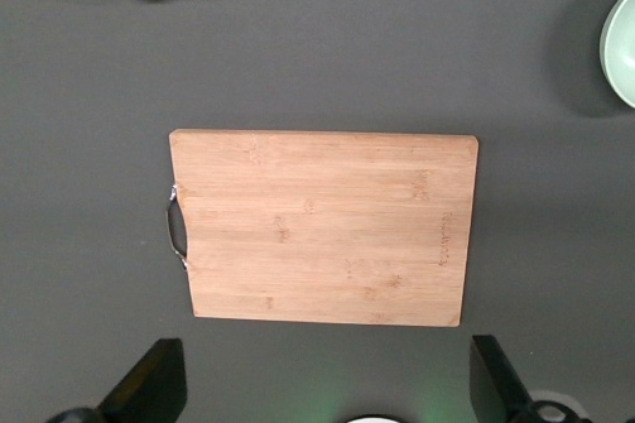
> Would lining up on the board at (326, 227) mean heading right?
no
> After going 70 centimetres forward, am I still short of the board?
no
